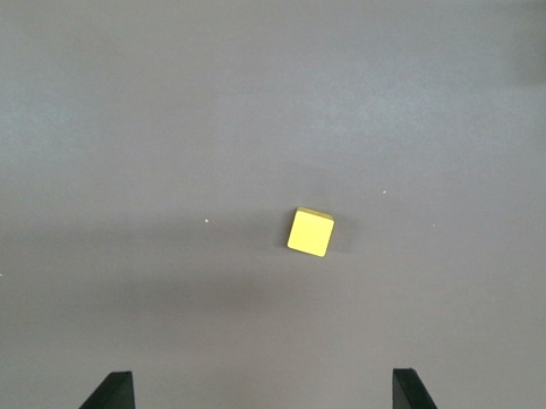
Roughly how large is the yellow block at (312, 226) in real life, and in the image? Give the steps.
Real span ≈ 5.3 cm
Edge pixels: (305, 252), (316, 212)
Span in pixels = √((316 − 305)² + (252 − 212)²) = 41 px
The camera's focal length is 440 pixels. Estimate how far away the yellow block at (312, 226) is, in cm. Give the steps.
Distance = focal length × real span / span in pixels = 440 × 5.3 / 41 = 56.9 cm
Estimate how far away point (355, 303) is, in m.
0.616
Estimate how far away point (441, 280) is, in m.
0.606
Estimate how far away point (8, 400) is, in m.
0.664
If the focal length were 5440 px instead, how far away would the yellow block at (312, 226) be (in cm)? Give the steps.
Distance = focal length × real span / span in pixels = 5440 × 5.3 / 41 = 703.2 cm
